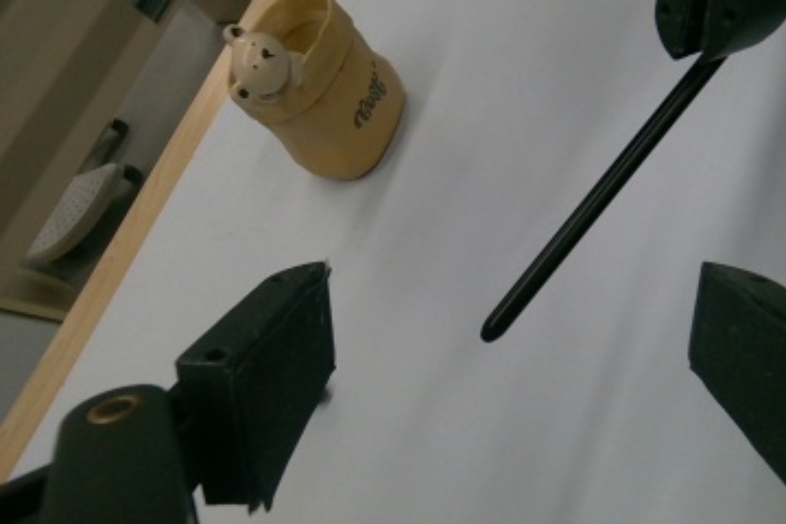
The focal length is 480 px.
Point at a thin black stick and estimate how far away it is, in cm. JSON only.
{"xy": [621, 169], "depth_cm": 11.6}
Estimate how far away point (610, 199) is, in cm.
11.7
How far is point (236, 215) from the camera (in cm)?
34.3
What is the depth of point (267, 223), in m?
0.325
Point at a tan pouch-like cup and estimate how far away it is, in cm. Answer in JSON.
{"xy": [332, 112], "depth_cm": 25.8}
